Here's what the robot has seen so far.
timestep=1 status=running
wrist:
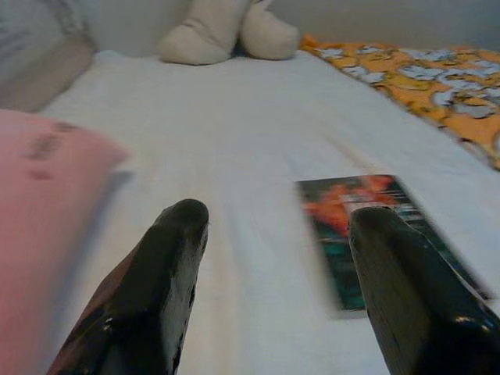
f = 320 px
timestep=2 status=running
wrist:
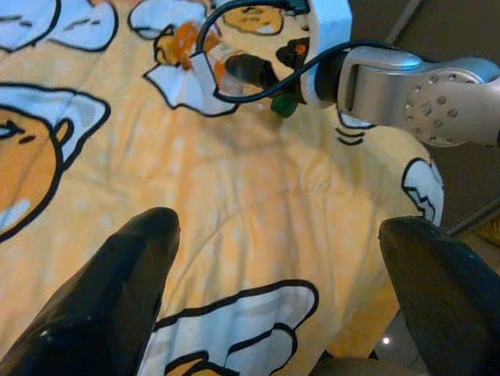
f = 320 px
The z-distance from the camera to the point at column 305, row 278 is 287 millimetres.
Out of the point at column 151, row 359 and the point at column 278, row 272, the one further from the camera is the point at column 278, row 272.
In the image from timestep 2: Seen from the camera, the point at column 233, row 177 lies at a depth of 300 millimetres.
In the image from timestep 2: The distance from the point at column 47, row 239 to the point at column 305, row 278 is 205 millimetres.
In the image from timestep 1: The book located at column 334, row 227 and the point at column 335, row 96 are 538 millimetres apart.
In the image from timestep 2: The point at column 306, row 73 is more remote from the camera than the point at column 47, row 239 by 75 millimetres.
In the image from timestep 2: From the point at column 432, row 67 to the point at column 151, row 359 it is 283 millimetres.
